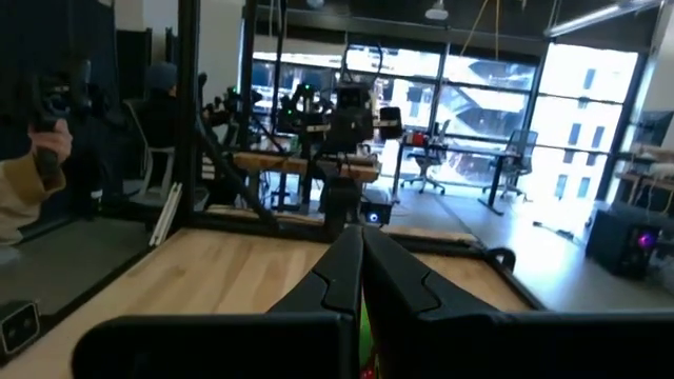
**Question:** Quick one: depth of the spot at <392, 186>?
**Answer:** 4.75 m

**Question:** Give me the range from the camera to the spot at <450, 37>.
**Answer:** 4.46 m

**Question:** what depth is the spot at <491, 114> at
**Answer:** 4.67 m

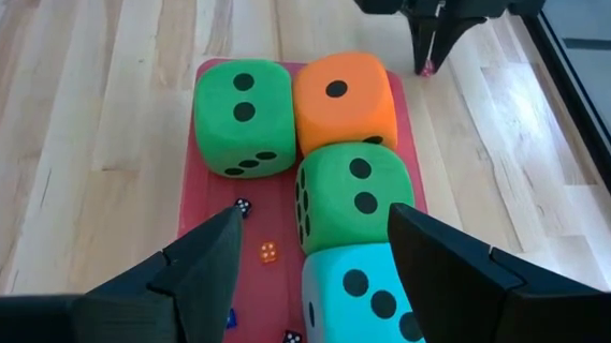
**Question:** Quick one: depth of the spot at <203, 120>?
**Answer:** 0.26 m

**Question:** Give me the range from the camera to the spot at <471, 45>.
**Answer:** 0.46 m

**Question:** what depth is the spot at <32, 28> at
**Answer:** 0.37 m

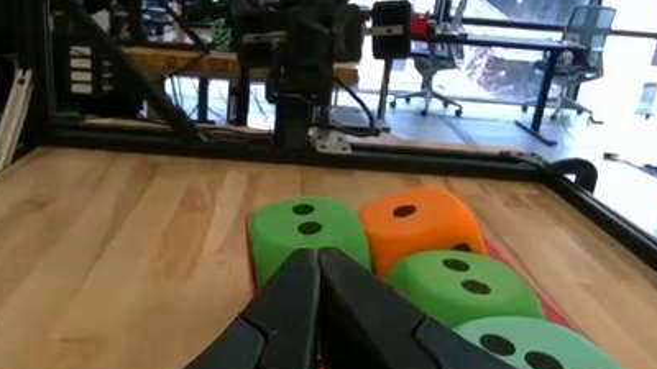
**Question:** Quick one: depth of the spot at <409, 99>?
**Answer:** 4.86 m

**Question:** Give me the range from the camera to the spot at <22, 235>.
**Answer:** 0.48 m

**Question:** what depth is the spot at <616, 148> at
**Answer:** 4.18 m

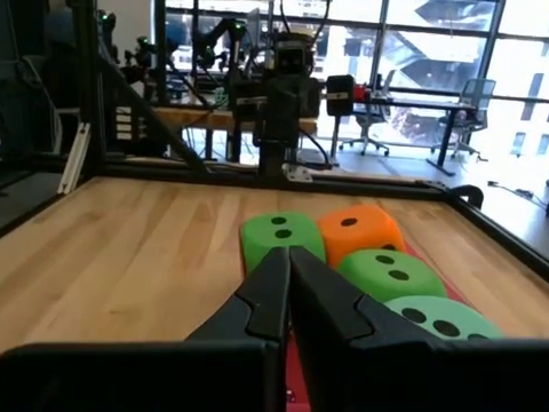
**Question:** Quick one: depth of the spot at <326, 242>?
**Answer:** 0.36 m

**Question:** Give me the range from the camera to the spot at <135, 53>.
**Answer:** 2.76 m

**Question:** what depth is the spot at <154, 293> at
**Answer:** 0.40 m

